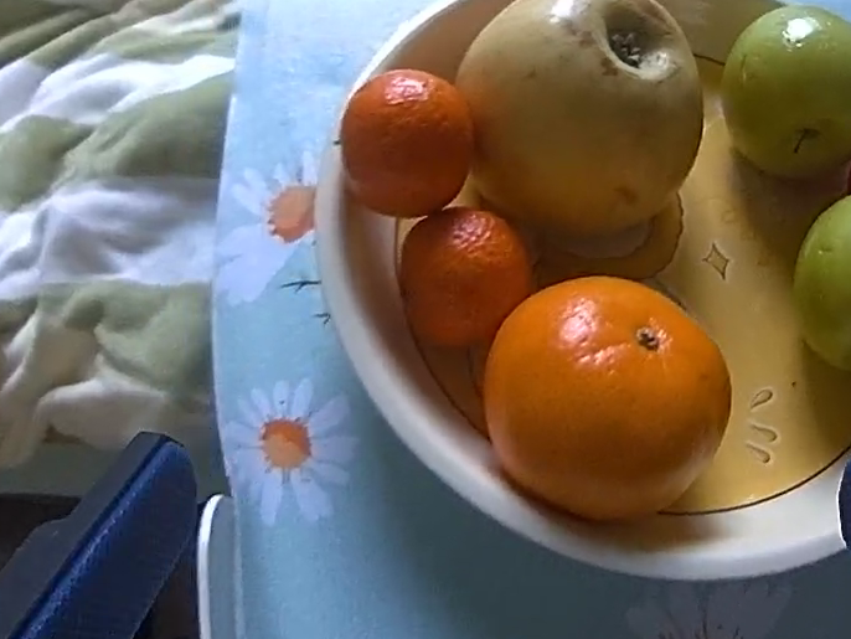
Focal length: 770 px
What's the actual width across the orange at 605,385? Looks like 0.056 m.
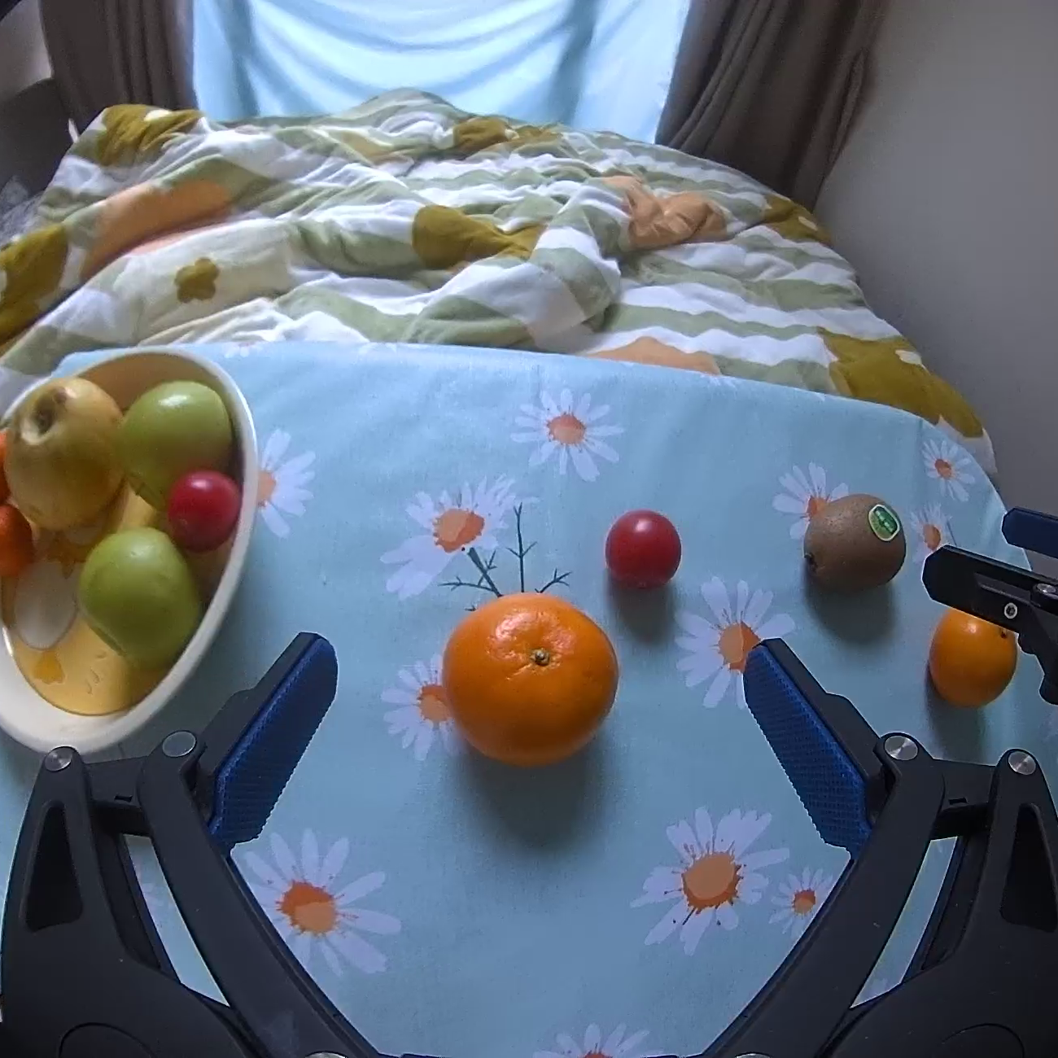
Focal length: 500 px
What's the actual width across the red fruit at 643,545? Looks like 0.030 m.
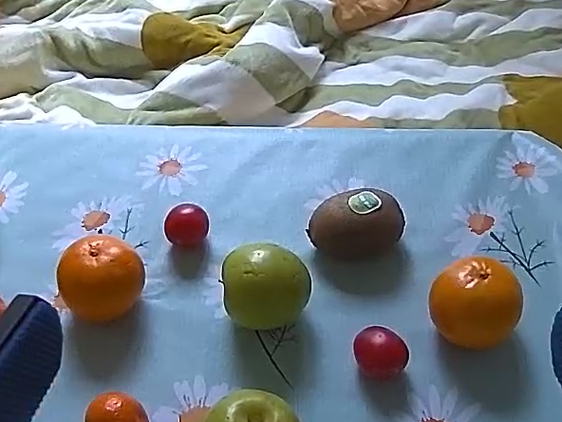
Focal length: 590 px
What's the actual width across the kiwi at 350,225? Looks like 0.065 m.
